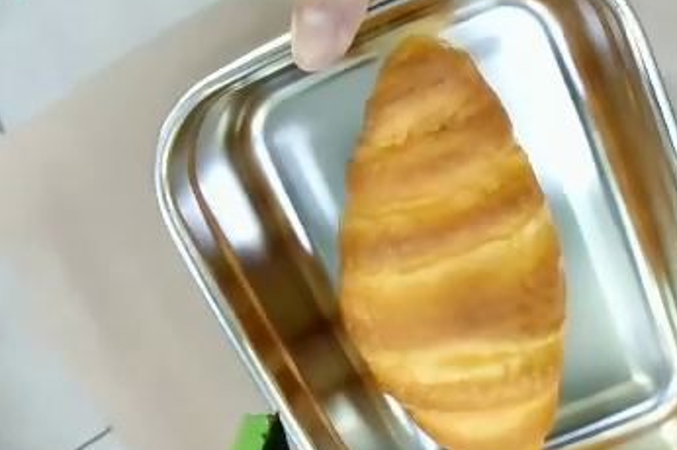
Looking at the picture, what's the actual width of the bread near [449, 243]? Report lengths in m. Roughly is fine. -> roughly 0.06 m
